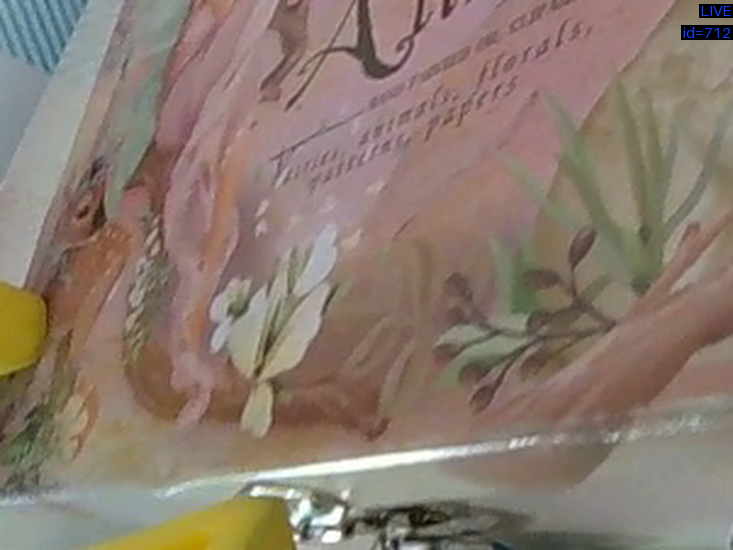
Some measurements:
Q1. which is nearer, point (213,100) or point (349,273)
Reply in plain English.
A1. The closer one is point (349,273).

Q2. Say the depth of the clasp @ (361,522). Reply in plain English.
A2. Roughly 15.8 centimeters.

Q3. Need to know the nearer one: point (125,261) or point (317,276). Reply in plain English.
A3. Point (317,276) is closer to the camera.

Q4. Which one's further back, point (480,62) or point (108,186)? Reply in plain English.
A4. Point (108,186) is the farther one.

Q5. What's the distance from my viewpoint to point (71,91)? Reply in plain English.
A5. 62.5 centimeters or so.

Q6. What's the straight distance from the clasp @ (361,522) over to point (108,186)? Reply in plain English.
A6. I'd say 11.6 centimeters.

